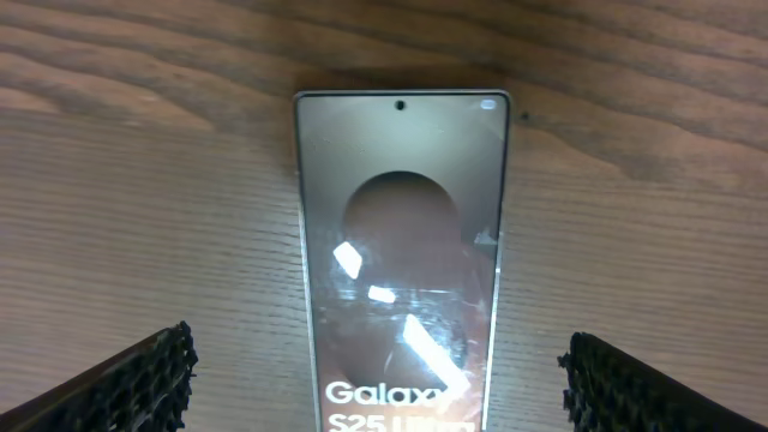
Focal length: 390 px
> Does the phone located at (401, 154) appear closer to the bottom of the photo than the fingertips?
No
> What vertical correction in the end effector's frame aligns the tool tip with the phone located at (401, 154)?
3.0 cm up
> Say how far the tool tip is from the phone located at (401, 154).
Around 7.3 cm
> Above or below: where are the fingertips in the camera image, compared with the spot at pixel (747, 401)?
Above
